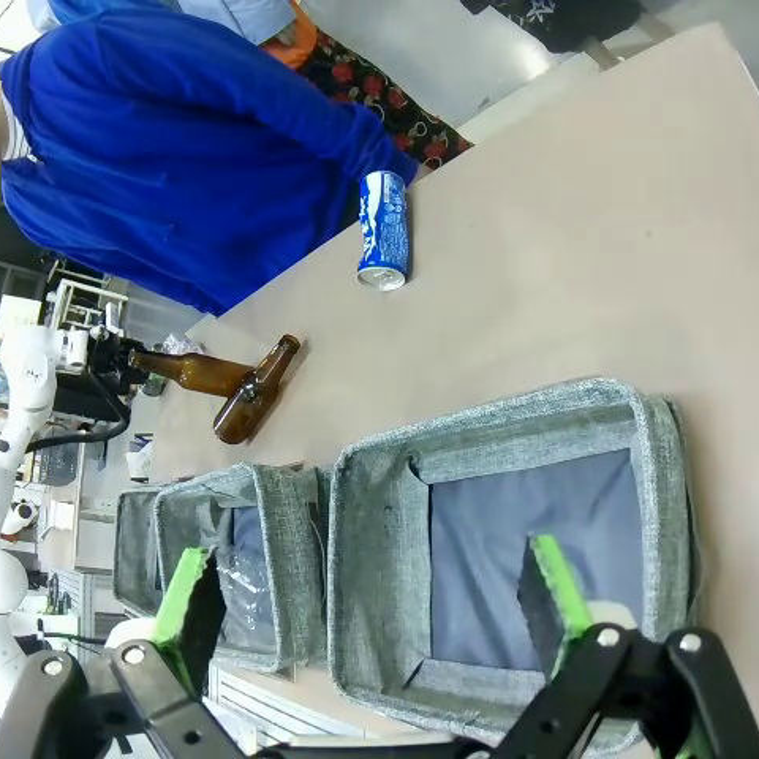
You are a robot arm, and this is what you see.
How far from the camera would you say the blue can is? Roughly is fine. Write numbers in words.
Twenty-three inches

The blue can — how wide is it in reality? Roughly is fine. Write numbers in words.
Two inches

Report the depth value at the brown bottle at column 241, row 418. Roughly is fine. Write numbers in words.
Thirty-one inches

